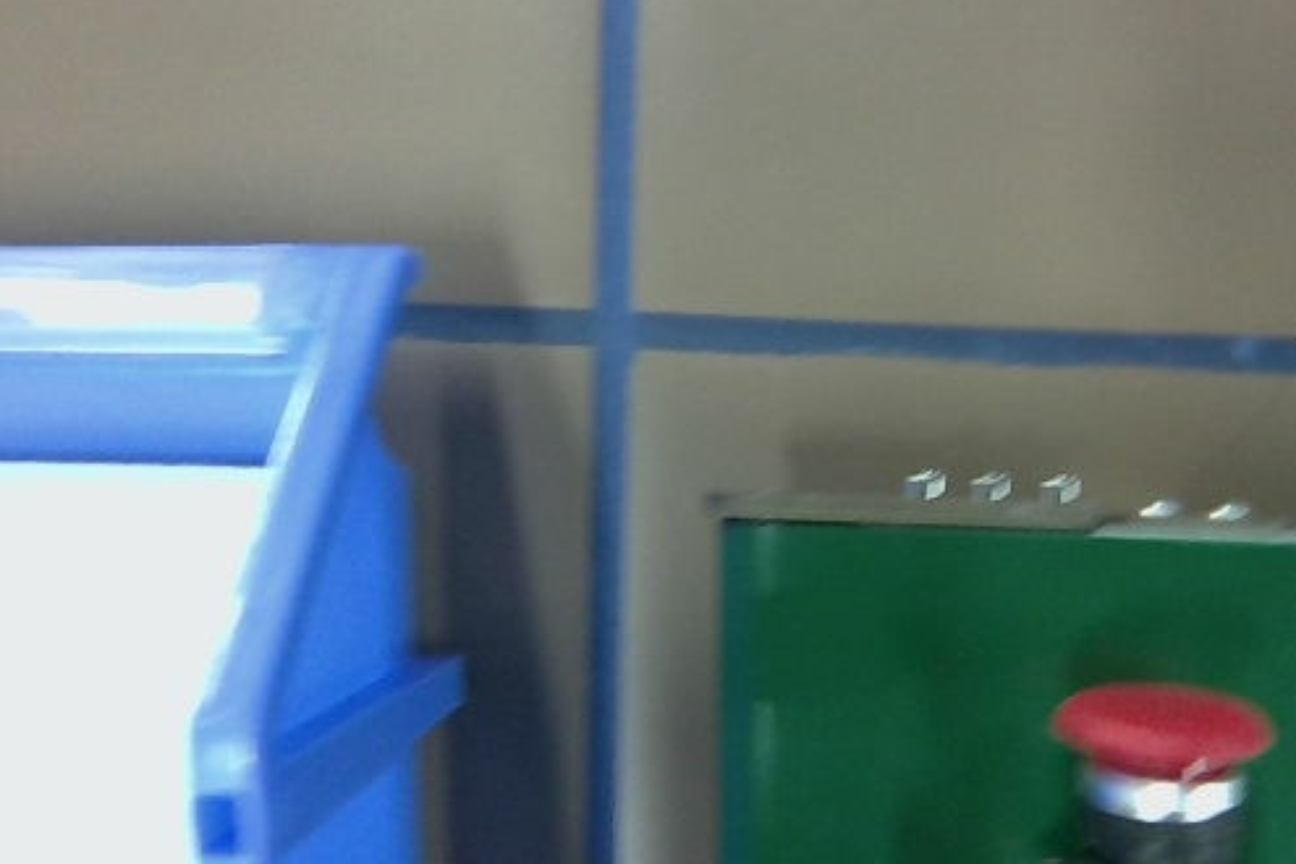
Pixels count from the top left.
The red button at (x=1163, y=731), length end to end?

46 mm

